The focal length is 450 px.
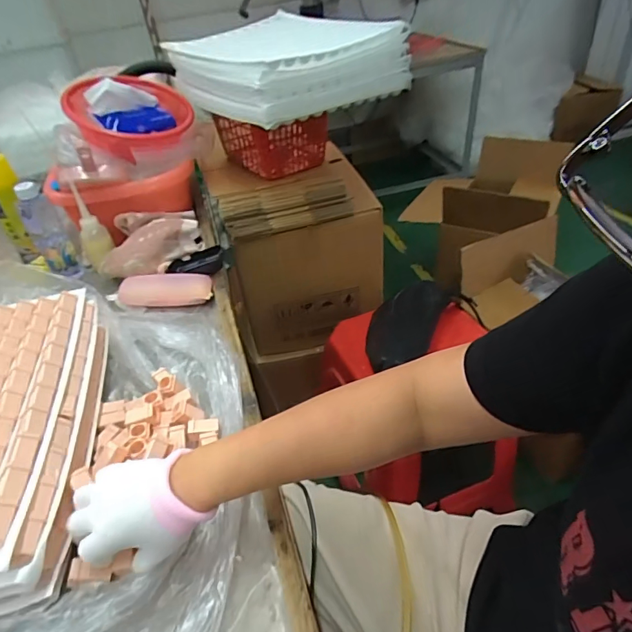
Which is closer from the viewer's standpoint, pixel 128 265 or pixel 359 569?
pixel 359 569

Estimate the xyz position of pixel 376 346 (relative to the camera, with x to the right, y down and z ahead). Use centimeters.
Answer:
(10.7, 5.5, 80.4)

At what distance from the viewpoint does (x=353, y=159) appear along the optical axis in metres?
2.741

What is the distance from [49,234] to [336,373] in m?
0.595

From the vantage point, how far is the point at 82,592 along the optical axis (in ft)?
1.213

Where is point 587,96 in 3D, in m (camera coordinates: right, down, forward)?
(1.392, -1.121, 2.405)

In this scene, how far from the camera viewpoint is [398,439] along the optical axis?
0.393m

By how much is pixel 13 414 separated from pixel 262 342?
2.077ft

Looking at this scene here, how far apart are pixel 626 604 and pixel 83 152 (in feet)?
2.706

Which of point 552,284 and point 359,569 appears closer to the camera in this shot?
point 359,569

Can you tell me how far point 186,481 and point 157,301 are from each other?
43.0cm

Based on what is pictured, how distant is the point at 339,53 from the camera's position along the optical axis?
0.730m

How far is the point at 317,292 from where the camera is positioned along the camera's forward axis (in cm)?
101.7

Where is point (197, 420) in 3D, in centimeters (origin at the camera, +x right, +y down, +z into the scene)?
(-14.0, 12.4, 52.1)

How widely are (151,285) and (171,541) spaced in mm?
465

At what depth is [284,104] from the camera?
2.345ft

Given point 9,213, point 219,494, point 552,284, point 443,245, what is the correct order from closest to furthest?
point 219,494 < point 9,213 < point 552,284 < point 443,245

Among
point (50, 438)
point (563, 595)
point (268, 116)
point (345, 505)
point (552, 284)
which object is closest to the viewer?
point (563, 595)

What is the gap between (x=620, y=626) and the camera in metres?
0.227

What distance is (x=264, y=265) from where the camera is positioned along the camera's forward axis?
3.073ft

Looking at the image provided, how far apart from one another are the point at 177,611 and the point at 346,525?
0.694ft

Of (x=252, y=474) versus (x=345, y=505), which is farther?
(x=345, y=505)

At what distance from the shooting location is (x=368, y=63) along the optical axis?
29.92 inches
